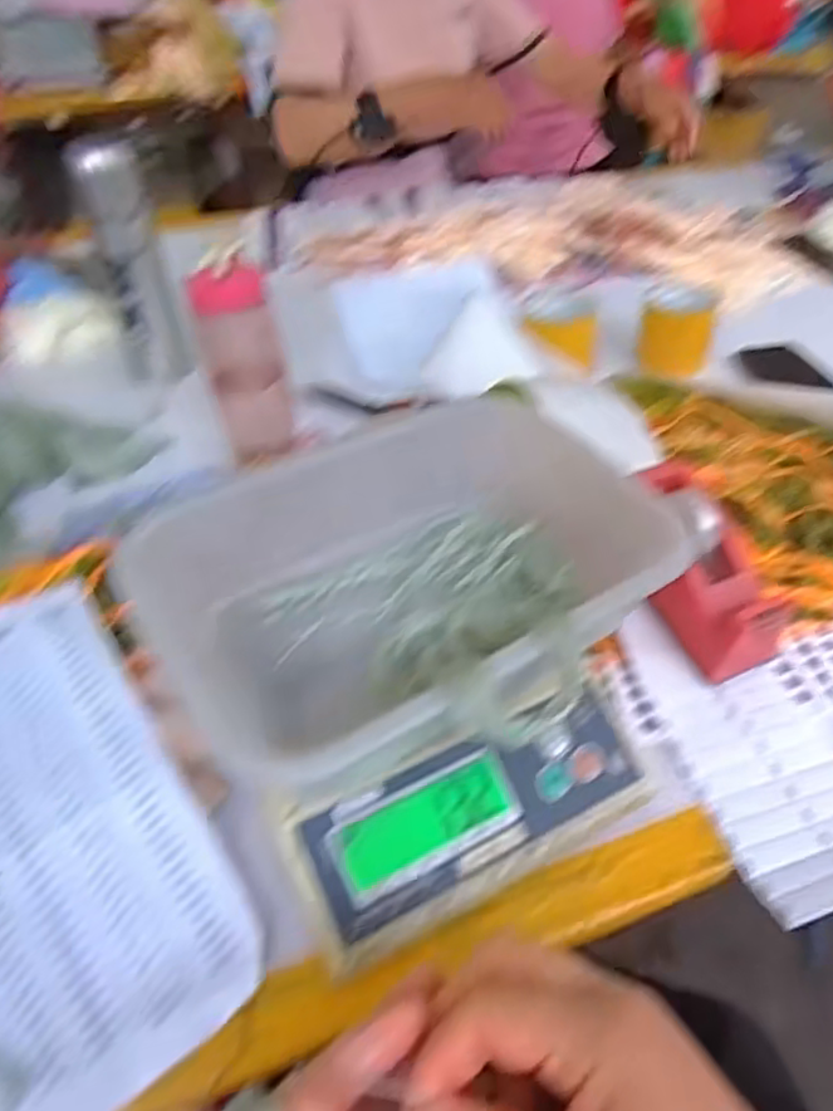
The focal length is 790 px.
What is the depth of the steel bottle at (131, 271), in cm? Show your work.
Endpoints: (94, 135), (168, 381)
Physical size: about 25.4 cm
Size in the image = sqrt((168 - 94)^2 + (381 - 135)^2) = 257 px
Depth = focal length * physical size / size in the image = 790 * 25.4 / 257 = 78.1 cm
